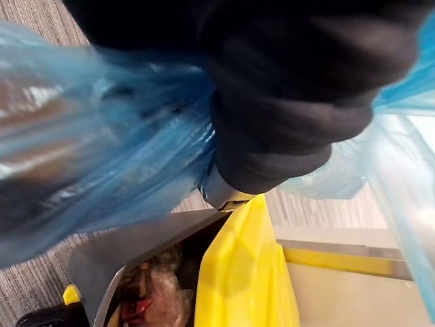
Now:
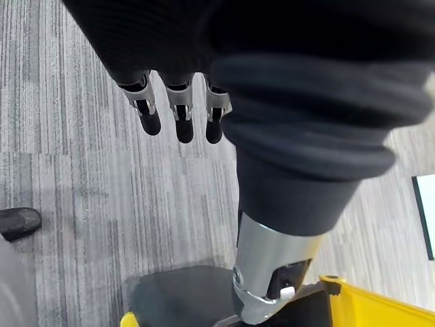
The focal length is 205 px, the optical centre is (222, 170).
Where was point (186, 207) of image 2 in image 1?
hidden
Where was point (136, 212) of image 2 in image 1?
hidden
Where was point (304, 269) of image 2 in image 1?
moved
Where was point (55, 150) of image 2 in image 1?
out of view
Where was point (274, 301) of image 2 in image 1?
moved
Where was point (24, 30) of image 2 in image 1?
out of view
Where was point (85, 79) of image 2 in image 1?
out of view
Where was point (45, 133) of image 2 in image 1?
out of view
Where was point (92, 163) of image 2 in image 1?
out of view
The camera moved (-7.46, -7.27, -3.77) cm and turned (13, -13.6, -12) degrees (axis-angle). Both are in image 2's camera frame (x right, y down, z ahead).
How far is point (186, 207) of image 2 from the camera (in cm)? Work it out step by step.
Same point in image 1: hidden, so can't triangulate
Depth by eye ≈ 67.4 cm
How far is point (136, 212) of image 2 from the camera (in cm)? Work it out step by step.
Same point in image 1: hidden, so can't triangulate
Depth by eye ≈ 59.5 cm
